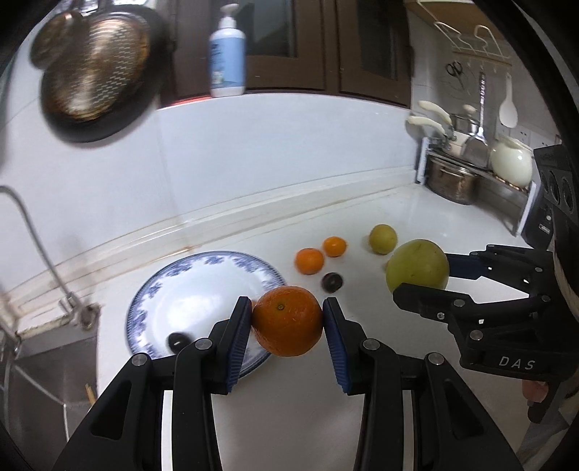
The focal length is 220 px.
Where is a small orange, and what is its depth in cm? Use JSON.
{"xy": [286, 317], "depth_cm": 10.7}
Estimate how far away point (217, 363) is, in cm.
7.1
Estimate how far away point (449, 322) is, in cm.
9.4
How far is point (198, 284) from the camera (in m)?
0.29
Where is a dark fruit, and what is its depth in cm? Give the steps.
Pixel: (332, 282)
Endpoints: (324, 290), (339, 274)
Apparent size = sqrt((339 - 324)^2 + (290 - 274)^2) = 22 px
Actual size ≈ 2.7 cm
Distance from the camera = focal length * actual size / apparent size = 220 * 2.7 / 22 = 27.0 cm
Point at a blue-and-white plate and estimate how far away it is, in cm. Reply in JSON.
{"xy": [195, 291], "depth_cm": 28.2}
